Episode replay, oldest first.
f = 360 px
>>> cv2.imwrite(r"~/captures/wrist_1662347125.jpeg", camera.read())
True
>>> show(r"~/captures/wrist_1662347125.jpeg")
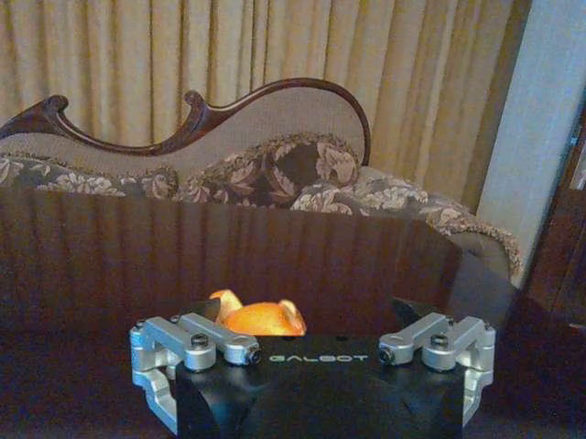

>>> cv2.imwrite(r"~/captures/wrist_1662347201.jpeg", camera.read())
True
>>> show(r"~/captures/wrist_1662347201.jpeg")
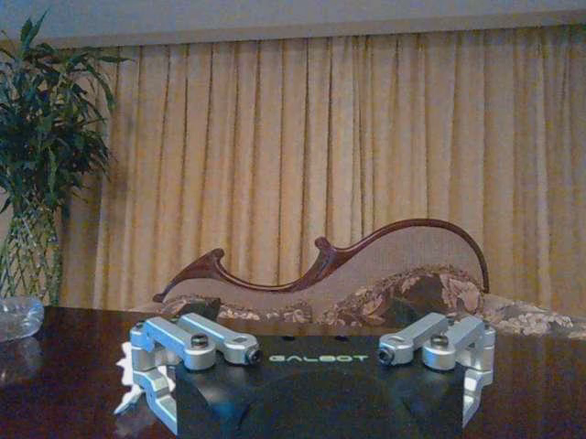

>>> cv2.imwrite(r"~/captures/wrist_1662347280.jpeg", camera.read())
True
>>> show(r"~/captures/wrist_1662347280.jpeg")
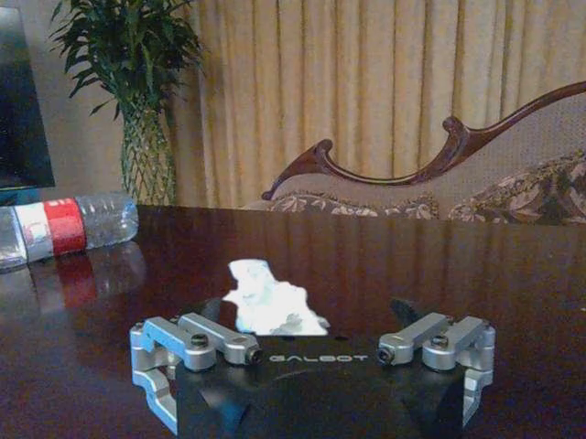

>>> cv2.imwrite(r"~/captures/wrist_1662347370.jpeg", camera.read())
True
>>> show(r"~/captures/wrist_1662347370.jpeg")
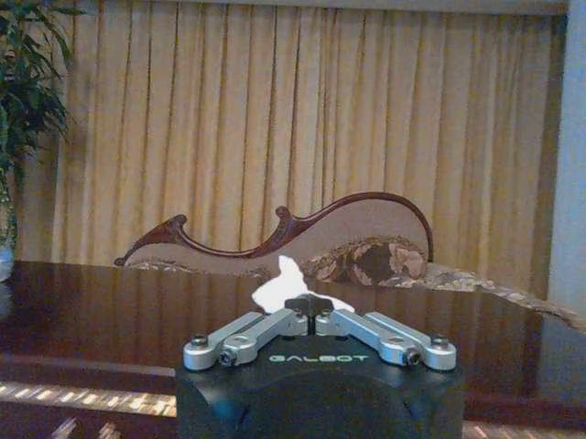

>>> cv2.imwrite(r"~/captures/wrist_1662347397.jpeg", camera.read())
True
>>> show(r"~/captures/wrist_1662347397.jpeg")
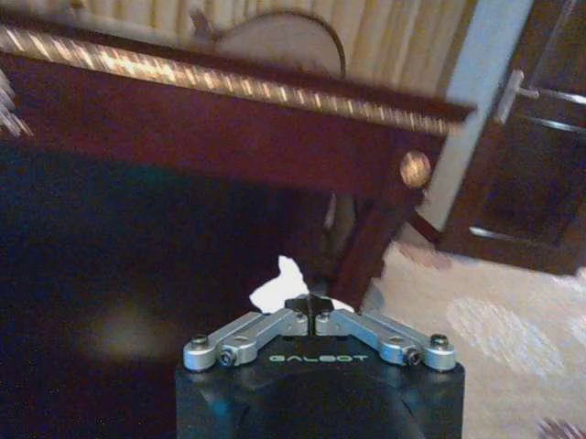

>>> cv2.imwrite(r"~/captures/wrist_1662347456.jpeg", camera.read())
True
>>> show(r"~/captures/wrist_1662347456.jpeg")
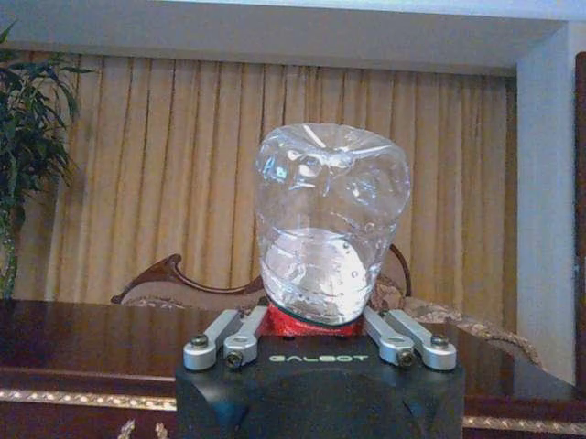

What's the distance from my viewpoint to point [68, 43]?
2.49 metres
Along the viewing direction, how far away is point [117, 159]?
2.67 metres
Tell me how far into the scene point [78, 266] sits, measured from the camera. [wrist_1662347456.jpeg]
2.59 metres
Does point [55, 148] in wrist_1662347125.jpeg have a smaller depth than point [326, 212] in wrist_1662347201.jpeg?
Yes
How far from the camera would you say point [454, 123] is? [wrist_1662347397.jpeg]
0.52 metres
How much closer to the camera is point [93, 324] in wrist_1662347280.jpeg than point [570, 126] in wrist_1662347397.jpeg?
1.44 metres
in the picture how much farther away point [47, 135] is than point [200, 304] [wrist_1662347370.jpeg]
1.96 metres
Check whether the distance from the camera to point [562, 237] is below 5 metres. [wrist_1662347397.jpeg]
Yes
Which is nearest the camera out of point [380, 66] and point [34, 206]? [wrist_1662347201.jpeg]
Point [34, 206]
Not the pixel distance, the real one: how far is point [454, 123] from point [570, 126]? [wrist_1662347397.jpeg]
1.64 metres
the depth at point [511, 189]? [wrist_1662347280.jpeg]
1.25 metres
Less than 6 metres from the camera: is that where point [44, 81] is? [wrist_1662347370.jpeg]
Yes
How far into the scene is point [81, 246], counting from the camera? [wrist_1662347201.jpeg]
2.61 metres
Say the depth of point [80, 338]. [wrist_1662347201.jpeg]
0.54 metres
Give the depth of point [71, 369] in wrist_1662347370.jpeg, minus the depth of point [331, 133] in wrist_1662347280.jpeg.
-1.90 metres
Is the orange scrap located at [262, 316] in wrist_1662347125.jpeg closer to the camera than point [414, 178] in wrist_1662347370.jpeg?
Yes
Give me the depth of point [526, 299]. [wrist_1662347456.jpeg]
2.14 metres
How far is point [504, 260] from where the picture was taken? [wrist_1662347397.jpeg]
1.97 metres
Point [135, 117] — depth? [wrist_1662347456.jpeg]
2.69 metres
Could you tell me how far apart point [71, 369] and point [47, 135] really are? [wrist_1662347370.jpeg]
2.74 metres
